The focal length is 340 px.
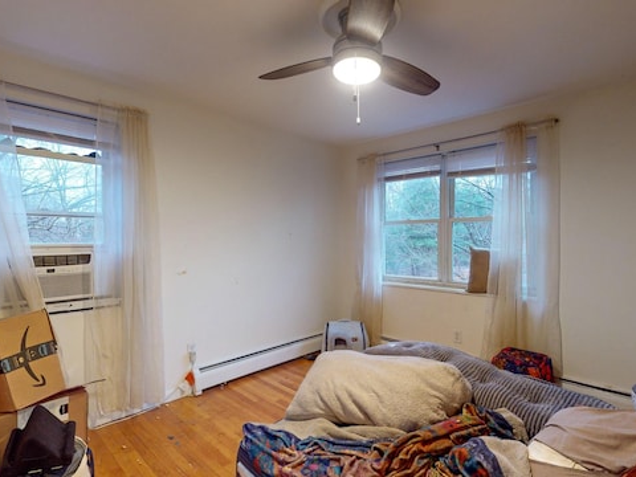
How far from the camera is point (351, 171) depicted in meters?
4.06

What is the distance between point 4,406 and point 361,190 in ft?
10.5

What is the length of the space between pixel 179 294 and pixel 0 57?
1.84 metres

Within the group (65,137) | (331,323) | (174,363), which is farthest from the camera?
(331,323)

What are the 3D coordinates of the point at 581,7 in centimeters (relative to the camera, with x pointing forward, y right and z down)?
(155, 121, -107)

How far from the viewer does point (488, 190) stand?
3.06 meters

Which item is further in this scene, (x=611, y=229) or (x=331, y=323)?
(x=331, y=323)

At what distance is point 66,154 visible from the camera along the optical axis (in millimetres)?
2304

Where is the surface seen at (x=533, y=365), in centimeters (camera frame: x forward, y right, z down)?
(251, 161, 95)

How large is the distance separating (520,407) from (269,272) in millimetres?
2513

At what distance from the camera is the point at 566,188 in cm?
258

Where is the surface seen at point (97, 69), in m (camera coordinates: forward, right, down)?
(2.22, -1.42, -1.09)

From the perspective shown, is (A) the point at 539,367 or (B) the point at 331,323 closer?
(A) the point at 539,367

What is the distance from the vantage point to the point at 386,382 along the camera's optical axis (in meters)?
1.26

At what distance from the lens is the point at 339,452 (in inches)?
44.0

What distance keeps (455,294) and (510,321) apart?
524 mm

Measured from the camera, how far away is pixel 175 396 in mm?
2720

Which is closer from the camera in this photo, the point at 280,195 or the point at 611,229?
the point at 611,229

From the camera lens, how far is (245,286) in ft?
10.7

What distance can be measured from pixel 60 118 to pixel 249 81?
1248mm

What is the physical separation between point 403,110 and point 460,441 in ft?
8.34

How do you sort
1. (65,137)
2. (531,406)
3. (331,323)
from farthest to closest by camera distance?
1. (331,323)
2. (65,137)
3. (531,406)

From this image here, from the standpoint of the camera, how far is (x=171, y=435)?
7.30 feet
